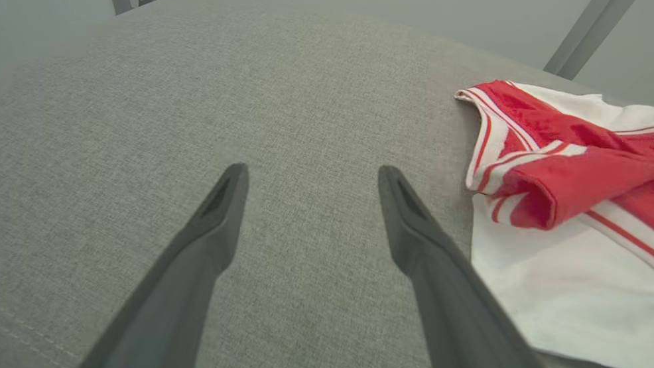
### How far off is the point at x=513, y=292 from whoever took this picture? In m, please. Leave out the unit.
0.189

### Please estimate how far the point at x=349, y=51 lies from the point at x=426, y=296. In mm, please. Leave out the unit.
298

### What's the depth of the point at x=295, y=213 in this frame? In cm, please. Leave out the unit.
19.3

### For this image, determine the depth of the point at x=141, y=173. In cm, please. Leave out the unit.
19.0

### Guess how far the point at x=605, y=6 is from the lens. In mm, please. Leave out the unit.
605

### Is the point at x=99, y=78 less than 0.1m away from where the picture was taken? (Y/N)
N

